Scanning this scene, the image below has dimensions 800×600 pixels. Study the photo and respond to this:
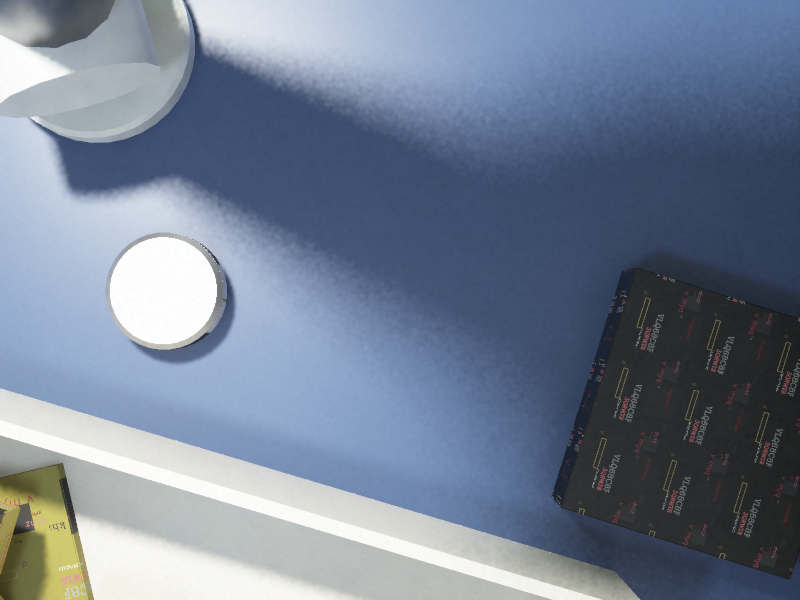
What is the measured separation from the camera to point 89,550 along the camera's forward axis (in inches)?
42.88

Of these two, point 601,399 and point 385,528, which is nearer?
point 385,528

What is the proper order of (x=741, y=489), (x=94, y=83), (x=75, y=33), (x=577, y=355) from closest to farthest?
1. (x=75, y=33)
2. (x=94, y=83)
3. (x=741, y=489)
4. (x=577, y=355)

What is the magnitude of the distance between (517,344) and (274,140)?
0.236 metres

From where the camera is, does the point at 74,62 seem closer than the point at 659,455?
Yes

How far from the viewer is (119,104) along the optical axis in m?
1.064

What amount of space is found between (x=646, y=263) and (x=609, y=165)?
0.078 m

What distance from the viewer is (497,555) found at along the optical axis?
3.230 ft

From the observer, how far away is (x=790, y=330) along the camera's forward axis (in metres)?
1.027

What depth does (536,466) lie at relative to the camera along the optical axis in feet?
3.587

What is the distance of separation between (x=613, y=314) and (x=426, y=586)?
0.798 ft

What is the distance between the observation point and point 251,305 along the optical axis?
1096mm

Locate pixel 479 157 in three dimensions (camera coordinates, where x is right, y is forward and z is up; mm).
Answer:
(59, 1098, 106)

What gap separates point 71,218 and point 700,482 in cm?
49.6

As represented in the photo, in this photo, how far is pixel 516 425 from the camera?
109.4cm

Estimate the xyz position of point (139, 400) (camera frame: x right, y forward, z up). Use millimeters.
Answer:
(-194, 1095, -75)

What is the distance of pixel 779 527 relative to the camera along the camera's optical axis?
102.4cm
